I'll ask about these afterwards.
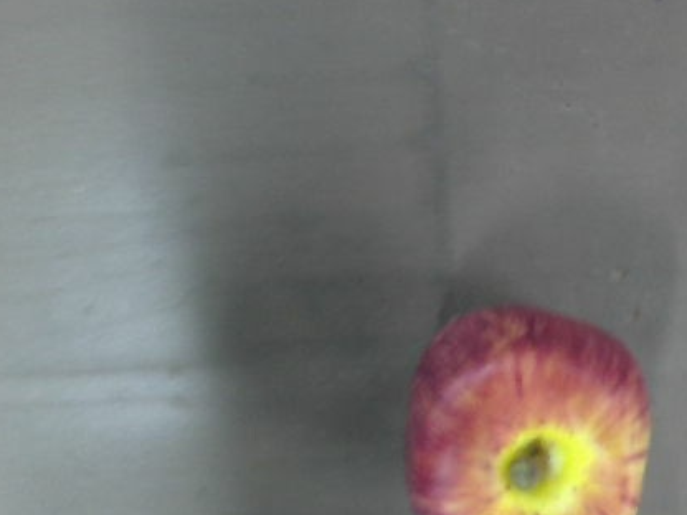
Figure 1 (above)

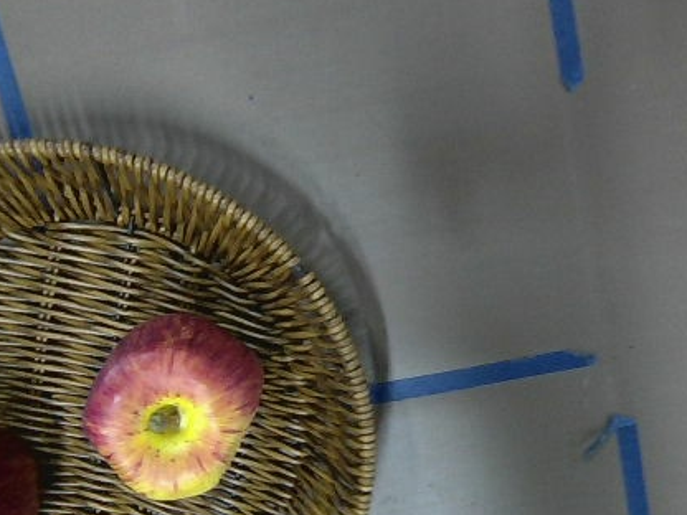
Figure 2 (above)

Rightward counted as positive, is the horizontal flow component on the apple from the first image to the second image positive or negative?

Negative

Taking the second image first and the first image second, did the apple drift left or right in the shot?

Right

